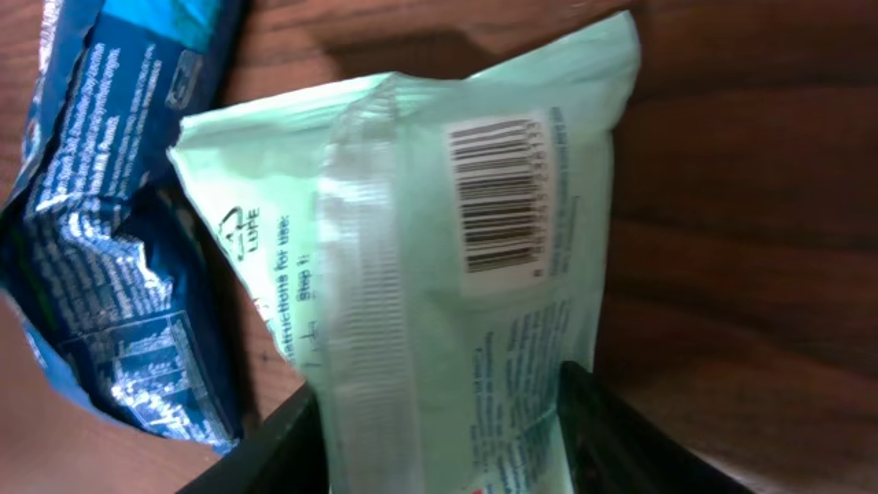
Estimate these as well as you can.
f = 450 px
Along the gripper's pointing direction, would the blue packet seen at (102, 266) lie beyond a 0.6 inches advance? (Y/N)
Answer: Y
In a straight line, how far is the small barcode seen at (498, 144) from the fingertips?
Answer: 2.3 inches
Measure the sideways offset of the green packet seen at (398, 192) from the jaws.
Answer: 0.2 inches to the left
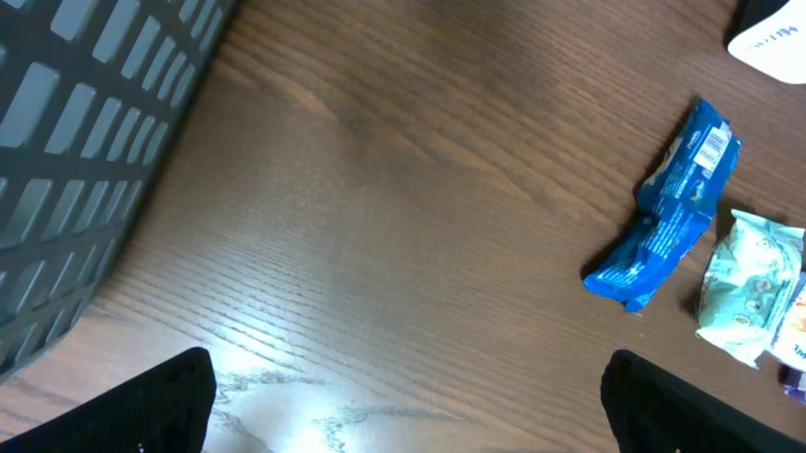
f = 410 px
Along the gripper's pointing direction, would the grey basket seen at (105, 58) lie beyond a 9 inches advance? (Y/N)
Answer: N
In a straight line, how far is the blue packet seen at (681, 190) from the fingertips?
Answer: 11.6 inches
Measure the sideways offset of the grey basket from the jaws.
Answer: 4.8 inches to the left
